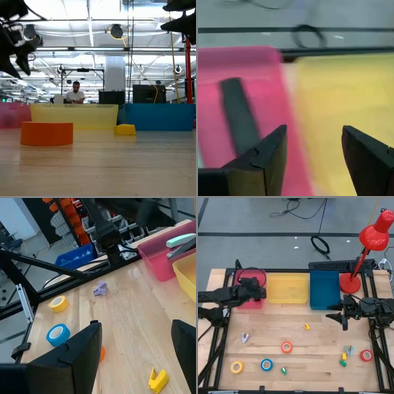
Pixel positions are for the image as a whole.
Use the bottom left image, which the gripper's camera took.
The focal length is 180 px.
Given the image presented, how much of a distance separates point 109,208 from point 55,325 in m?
0.380

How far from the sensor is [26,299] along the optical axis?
0.687 metres

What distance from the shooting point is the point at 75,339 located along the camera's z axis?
7.8 centimetres

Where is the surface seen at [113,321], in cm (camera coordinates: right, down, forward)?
(4.3, 6.9, 47.5)

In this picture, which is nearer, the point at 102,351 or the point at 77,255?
the point at 102,351

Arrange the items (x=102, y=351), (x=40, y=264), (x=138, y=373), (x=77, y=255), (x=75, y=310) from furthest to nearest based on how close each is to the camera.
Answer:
(x=77, y=255), (x=40, y=264), (x=75, y=310), (x=102, y=351), (x=138, y=373)

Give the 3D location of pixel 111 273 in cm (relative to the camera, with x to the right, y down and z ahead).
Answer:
(5.6, -8.6, 68.5)

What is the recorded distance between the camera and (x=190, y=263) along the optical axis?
0.442 meters

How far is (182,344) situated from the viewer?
0.277ft

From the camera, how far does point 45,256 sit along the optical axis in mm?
4155

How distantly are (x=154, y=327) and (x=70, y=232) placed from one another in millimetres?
2517

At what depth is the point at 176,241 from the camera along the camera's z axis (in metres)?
0.559

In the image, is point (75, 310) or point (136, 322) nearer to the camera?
point (136, 322)

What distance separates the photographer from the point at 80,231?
253.1 cm

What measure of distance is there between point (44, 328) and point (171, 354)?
412 mm

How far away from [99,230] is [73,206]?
1.943 meters

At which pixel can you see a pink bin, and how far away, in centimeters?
[163, 255], 61.9 centimeters

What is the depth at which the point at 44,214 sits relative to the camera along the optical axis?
409.3 cm
